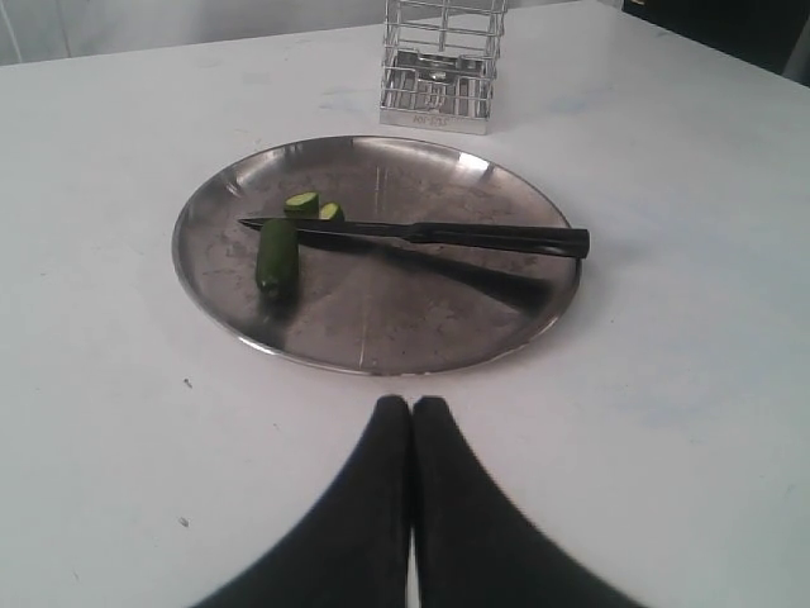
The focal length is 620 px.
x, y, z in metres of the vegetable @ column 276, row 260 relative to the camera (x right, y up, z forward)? -0.075, 0.009, 0.367
